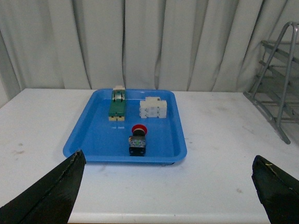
- Let me know how far beyond the surface at (123, 203) the surface at (93, 117) sits along the viewing direction. A rough figure will do. Don't use digits.
- twenty-two centimetres
- Would you say the button at (137, 141) lies more than 90 centimetres from where the camera is? Yes or no?
- no
- Need depth of the surface at (6, 79) from the camera. A rough figure will do. Don't use digits.
- sixty-six centimetres
- Give the depth of the blue tray at (85, 138) relative to the camera. A rough figure will do. Don't use digits.
- fifty-one centimetres
- Check: the surface at (130, 222) nearer than 20 centimetres to camera? Yes or no?
- no
